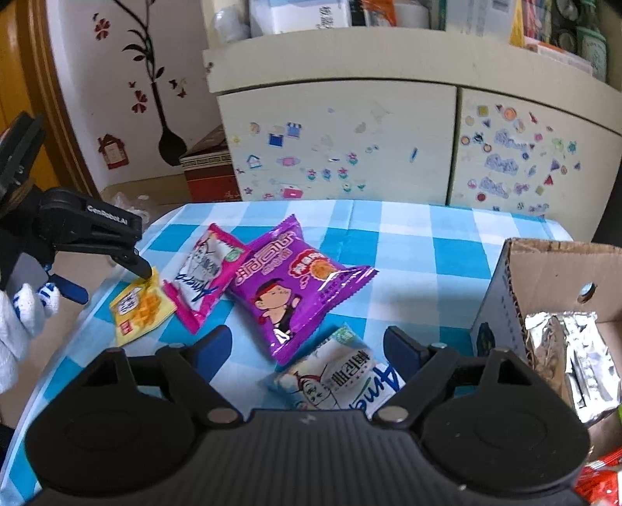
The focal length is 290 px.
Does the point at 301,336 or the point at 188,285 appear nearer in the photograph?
the point at 301,336

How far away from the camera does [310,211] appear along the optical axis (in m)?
0.330

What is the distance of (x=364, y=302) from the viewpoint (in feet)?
0.726

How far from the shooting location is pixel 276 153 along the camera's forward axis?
32.0cm

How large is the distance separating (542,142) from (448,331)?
0.808 ft

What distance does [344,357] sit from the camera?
16.9cm

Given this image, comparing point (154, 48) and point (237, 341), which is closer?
point (237, 341)

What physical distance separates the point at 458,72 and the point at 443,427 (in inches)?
11.74

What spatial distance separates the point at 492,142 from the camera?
0.806 feet

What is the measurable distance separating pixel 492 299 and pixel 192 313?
21.9 centimetres

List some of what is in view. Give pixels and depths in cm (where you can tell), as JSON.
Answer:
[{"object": "pink-and-white packet", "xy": [208, 269], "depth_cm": 23.5}, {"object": "silver packet", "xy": [572, 350]}, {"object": "cardboard box", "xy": [544, 253], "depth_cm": 12.9}, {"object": "white-and-blue snack packet", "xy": [338, 376], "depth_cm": 16.0}, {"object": "purple packet", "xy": [292, 288], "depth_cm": 20.0}]

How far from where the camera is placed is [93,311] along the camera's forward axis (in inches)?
9.88

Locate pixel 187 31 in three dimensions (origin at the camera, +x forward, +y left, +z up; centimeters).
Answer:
(58.5, 34.9, 67.2)

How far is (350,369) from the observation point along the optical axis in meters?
0.162

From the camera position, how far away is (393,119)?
263mm

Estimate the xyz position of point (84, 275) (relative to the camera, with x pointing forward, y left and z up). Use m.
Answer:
(0.764, 0.755, -0.043)

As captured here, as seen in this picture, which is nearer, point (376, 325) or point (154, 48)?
point (376, 325)

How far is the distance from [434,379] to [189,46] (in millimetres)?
944
